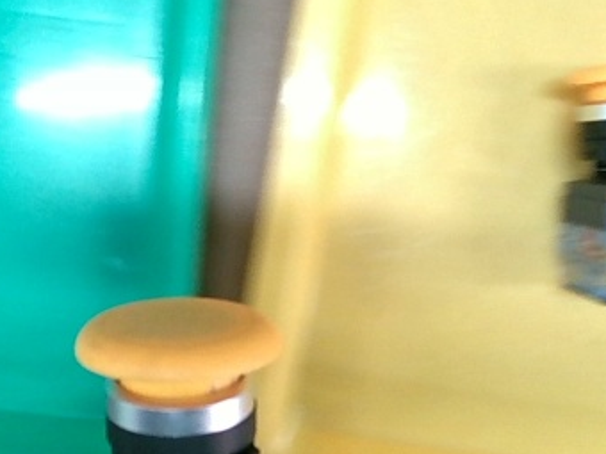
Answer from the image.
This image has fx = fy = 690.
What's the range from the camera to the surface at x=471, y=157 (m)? I'd estimate 0.261 metres.
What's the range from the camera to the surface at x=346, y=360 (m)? I'd estimate 0.264 metres.
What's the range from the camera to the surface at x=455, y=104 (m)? I'd estimate 0.258 metres.
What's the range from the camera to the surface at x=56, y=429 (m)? I'd estimate 0.250 metres.
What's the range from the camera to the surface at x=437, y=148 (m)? I'd estimate 0.259 metres.
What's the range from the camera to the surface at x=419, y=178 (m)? I'd estimate 0.260 metres.
